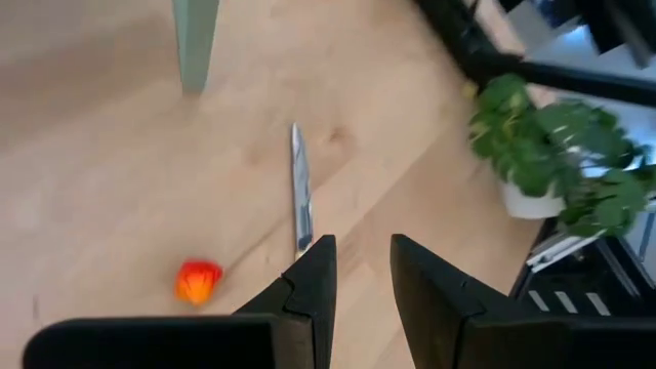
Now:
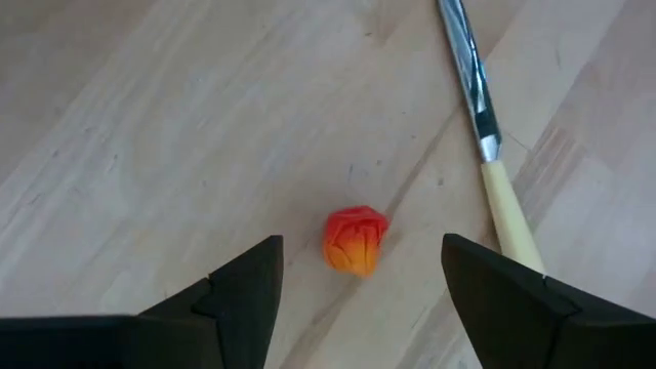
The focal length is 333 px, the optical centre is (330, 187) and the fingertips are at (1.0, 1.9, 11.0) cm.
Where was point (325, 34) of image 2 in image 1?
[216, 152]
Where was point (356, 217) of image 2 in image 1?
[201, 264]
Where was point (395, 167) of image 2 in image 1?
[239, 243]
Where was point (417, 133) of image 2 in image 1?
[259, 225]
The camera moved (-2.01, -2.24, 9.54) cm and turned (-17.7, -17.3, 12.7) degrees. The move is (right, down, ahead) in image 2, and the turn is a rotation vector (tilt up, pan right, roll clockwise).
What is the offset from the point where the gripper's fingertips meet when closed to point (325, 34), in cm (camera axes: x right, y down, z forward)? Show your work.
In image 1: (216, 152)
Lens distortion: small
With the camera's turn undone = (216, 152) rotated by (17.7, 17.3, -12.7) degrees = (300, 63)
Disparity in y = 63 − 34 = 29 px
Pixels from centre = 63 − 187 = -124 px
Depth = (focal length × move down − pixels from centre × move ahead) ÷ disparity = (333 × (-2.24) − (-124) × 9.54) ÷ 29 = (-745.92 − (-1182.96)) ÷ 29 = 437.04 ÷ 29 = 15.1 cm
Right of the camera = (x − centre x) × depth ÷ focal length = (325 − 330) × 15.1 ÷ 333 = -0.2 cm
Down from the camera = (y − centre y) × depth ÷ focal length = (34 − 187) × 15.1 ÷ 333 = -6.9 cm
From the fingertips = (right, down, depth) − fingertips = (-0.2, -6.9, 15.1) − (1.0, 1.9, 11.0) = (-1.2, -8.8, 4.1) cm
If I closed now, would that point be between the fingertips? no
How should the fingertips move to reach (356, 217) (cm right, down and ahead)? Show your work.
In image 1: (201, 264)
Lens distortion: small
With the camera's turn undone = (201, 264) rotated by (17.7, 17.3, -12.7) degrees = (317, 172)
Disparity in y = 172 − 217 = -45 px
Pixels from centre = 172 − 187 = -15 px
Depth = (focal length × move down − pixels from centre × move ahead) ÷ disparity = (333 × (-2.24) − (-15) × 9.54) ÷ (-45) = (-745.92 − (-143.1)) ÷ (-45) = -602.82 ÷ (-45) = 13.4 cm
Right of the camera = (x − centre x) × depth ÷ focal length = (356 − 330) × 13.4 ÷ 333 = 1.0 cm
Down from the camera = (y − centre y) × depth ÷ focal length = (217 − 187) × 13.4 ÷ 333 = 1.2 cm
From the fingertips = (right, down, depth) − fingertips = (1.0, 1.2, 13.4) − (1.0, 1.9, 11.0) = (0.0, -0.7, 2.4) cm
If I closed now, would that point be between the fingertips? no
